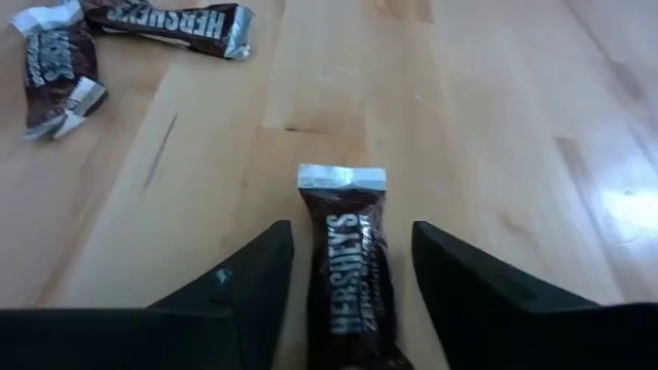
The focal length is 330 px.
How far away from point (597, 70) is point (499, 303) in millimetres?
192

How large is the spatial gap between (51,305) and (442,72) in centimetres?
18.1

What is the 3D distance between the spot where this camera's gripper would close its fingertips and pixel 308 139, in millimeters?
48

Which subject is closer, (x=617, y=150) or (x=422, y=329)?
(x=422, y=329)

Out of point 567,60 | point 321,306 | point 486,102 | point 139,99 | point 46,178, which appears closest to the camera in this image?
point 321,306

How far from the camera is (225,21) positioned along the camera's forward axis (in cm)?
15.2

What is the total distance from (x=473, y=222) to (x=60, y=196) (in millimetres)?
144

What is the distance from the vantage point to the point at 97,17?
148 millimetres

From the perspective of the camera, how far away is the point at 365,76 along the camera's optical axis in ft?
0.53

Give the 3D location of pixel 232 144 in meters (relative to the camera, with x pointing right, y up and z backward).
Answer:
(-0.037, 0.015, -0.130)

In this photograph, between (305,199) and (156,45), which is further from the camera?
(156,45)

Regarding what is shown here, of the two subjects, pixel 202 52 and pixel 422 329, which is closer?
pixel 422 329

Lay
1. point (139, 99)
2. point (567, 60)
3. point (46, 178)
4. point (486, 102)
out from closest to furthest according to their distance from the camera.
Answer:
point (46, 178) → point (139, 99) → point (486, 102) → point (567, 60)

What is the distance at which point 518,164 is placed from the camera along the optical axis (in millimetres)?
141

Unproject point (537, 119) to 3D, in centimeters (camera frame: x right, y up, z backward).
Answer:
(10.0, 3.0, -15.8)

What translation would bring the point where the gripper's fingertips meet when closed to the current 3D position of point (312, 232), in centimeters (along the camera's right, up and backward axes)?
(-1.6, 0.2, -0.5)

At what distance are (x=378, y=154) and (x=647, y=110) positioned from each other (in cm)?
15.1

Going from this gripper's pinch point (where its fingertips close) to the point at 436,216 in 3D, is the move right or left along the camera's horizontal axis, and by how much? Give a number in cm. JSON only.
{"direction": "right", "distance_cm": 3.0}

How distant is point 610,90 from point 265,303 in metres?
0.21

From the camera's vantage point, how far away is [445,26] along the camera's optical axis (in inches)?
7.62

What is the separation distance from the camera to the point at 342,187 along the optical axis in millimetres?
108

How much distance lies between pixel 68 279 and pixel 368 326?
0.09 meters

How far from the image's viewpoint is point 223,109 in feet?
0.46

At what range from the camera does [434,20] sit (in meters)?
0.20

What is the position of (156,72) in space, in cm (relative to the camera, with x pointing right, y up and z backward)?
(-7.5, 4.9, -14.7)

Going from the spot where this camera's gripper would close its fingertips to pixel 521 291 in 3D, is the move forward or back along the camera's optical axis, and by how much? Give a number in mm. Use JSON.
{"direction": "back", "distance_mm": 46}

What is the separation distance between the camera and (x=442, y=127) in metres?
0.15
